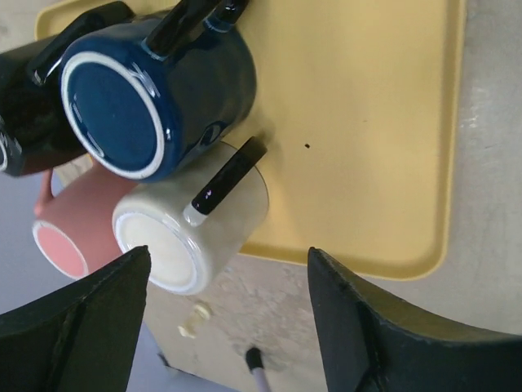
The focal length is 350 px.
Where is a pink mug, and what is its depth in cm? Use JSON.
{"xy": [72, 224], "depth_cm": 25.0}
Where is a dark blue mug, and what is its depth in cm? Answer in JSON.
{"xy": [159, 82], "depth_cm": 16.2}
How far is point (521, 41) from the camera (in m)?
0.16
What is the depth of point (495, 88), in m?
0.17
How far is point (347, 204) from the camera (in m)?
0.25
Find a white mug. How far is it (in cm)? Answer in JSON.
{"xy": [192, 214], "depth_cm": 20.9}
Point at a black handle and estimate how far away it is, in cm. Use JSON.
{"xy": [250, 153], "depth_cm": 22.6}
